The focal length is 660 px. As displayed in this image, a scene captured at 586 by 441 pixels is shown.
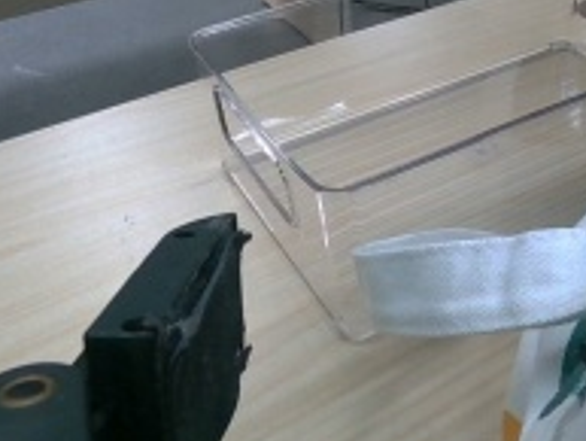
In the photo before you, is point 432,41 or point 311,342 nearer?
point 311,342

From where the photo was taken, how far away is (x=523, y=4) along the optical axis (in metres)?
0.486

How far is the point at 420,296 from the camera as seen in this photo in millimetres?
167

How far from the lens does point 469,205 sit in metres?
0.309

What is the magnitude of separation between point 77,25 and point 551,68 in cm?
204.9

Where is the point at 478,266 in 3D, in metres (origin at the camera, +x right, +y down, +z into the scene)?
(0.045, 0.011, 0.157)

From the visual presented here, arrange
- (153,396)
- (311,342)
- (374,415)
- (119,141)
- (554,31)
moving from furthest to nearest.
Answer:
(554,31) → (119,141) → (311,342) → (374,415) → (153,396)

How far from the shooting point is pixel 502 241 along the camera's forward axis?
0.505ft

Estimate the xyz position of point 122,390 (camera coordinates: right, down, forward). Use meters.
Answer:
(-0.018, 0.018, 0.072)

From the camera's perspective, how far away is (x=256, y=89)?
42.6 centimetres

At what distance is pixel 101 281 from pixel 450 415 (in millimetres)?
169

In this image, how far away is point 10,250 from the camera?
1.107 ft

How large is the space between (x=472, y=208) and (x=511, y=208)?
0.063 ft

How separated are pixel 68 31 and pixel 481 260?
7.296ft

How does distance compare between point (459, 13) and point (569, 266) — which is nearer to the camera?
point (569, 266)

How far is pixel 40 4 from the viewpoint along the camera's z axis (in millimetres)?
1434

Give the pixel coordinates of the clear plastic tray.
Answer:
(332, 174)

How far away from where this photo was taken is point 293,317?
0.914 ft
